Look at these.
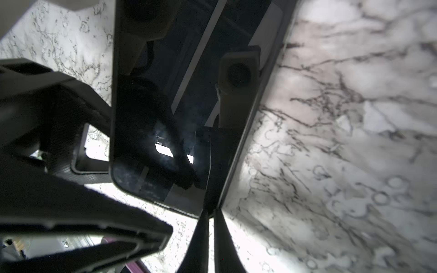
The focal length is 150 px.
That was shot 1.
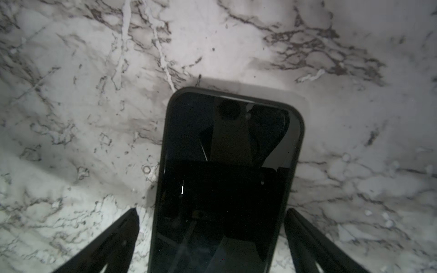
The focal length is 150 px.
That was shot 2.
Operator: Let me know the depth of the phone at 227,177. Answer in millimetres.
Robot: 94 mm.
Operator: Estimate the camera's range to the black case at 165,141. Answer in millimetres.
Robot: 94 mm.
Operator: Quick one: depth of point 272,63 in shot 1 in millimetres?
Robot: 73 mm.
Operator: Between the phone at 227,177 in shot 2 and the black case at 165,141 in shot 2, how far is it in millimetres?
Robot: 43 mm.
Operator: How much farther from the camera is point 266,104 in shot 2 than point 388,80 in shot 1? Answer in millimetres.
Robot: 30 mm.
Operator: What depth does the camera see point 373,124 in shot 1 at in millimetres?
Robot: 60 mm.
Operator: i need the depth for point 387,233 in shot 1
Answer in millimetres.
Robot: 64 mm.
